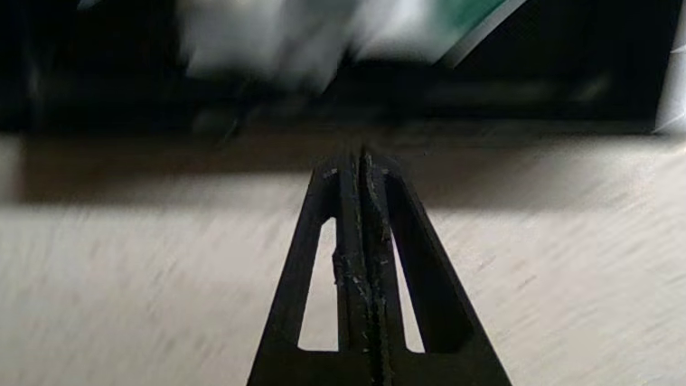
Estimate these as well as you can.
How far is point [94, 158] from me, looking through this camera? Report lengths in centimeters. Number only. 21.8
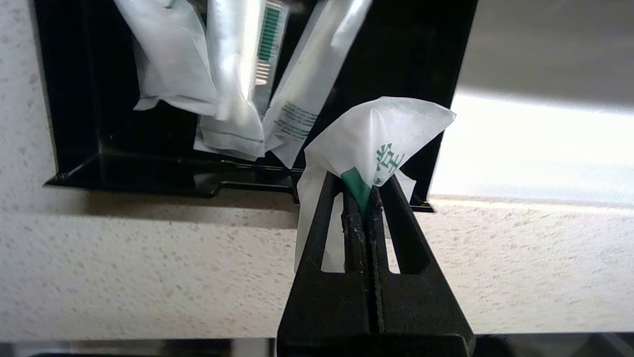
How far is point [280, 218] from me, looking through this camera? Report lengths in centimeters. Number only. 26.0
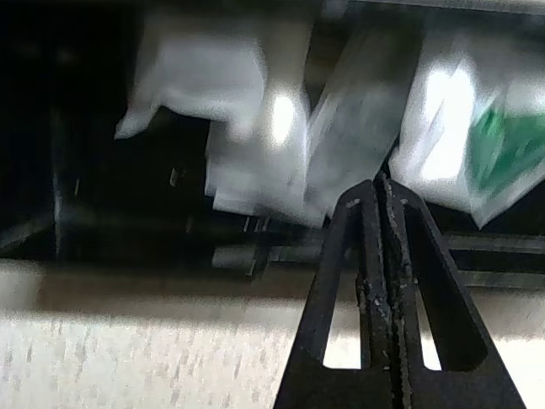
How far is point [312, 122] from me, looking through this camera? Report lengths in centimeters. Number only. 17.0
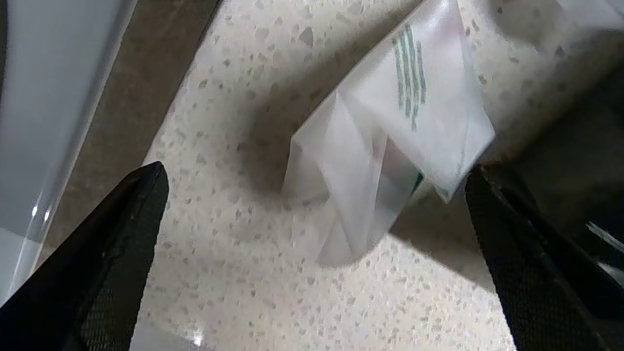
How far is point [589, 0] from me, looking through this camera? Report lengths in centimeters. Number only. 11.8
